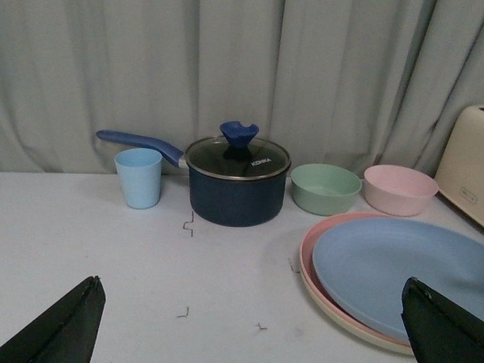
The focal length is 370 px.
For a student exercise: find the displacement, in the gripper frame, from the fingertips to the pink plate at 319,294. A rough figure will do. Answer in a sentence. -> The hand-frame displacement from the fingertips to the pink plate at 319,294 is 11 cm to the right, 22 cm down and 23 cm forward.
